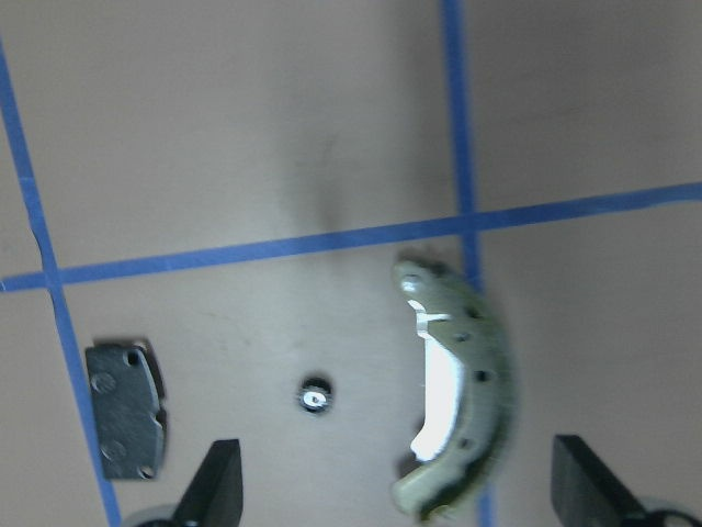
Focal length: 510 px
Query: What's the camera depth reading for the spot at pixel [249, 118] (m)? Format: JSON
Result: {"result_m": 0.269}
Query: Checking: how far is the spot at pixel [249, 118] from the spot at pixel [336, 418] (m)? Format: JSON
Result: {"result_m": 0.180}
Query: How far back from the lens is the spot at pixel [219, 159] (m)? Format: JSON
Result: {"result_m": 0.274}
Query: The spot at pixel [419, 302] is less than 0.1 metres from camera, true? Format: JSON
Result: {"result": false}
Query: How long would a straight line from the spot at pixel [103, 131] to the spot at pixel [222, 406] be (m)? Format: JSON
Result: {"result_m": 0.171}
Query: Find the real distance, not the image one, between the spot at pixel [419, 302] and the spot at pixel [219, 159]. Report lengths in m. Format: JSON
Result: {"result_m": 0.132}
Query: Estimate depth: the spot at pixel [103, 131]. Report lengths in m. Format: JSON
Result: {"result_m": 0.274}
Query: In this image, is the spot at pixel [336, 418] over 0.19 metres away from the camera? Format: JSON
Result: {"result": true}
